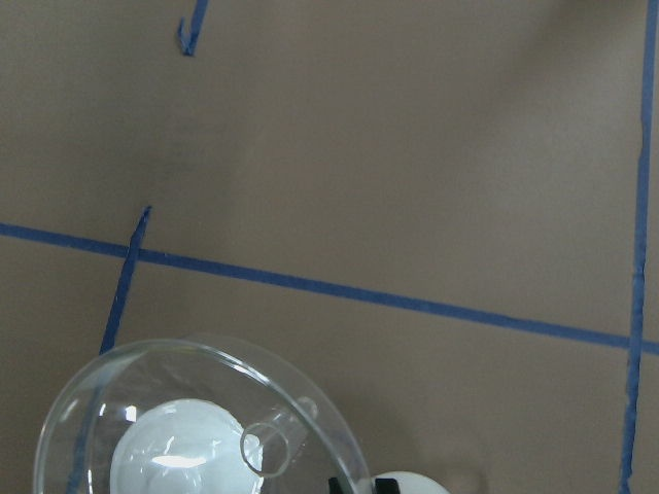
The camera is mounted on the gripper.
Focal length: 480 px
the point at <222, 268> vs the point at <324, 467>, which is further away
Answer in a sentence.
=> Given the point at <222, 268> and the point at <324, 467>, the farther one from the lens is the point at <222, 268>.
Give me the depth of the point at <448, 385>. Answer in a sentence.
=> The depth of the point at <448, 385> is 0.375 meters.
What's the distance from my viewpoint to the point at <97, 295>? Answer in a sentence.
=> From the lens, the point at <97, 295> is about 0.371 meters away.
What's the depth to the point at <173, 111>? Answer in a sentence.
=> The distance between the lens and the point at <173, 111> is 0.405 meters.
What's the z-distance of the point at <424, 179> from the camera? Answer in a sentence.
=> The depth at the point at <424, 179> is 0.407 meters.
Depth reading at the point at <150, 201>? Answer in a sentence.
=> Judging by eye, the point at <150, 201> is 0.389 meters from the camera.
Could you work out the distance between the point at <424, 179> and the point at <150, 201>? Answer in a sentence.
=> Taking depth into account, the point at <424, 179> and the point at <150, 201> are 0.228 meters apart.
